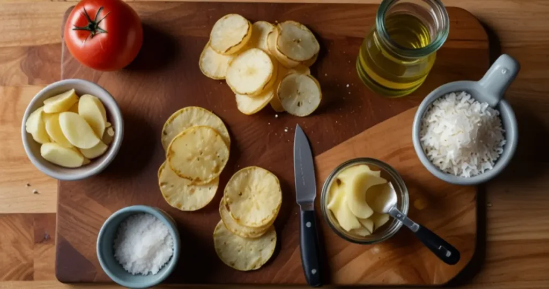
Ignore everything else; how wide is the pile of potato chips at (265, 64)?
Options: 73 mm | 144 mm
144 mm
Ignore everything else; how wide is the gray ceramic bowl at (482, 94)?
Options: 516 mm | 307 mm | 108 mm | 182 mm
108 mm
how long is the thing, the paring knife
Options: 95 mm | 24 mm | 188 mm | 48 mm
188 mm
Find the real distance, not the image one, between the gray ceramic bowl at (482, 94) and the round potato slice at (190, 121).
Options: 592 mm | 334 mm
334 mm
Can you estimate how long the round potato slice at (190, 121) is?
Options: 45 mm | 71 mm
71 mm
I want to know how far the round potato slice at (190, 121) is from the camera.
Options: 1518 mm | 560 mm | 2498 mm | 922 mm
922 mm
What depth does the camera see the paring knife at?
Options: 4404 mm | 910 mm | 2003 mm | 414 mm
910 mm
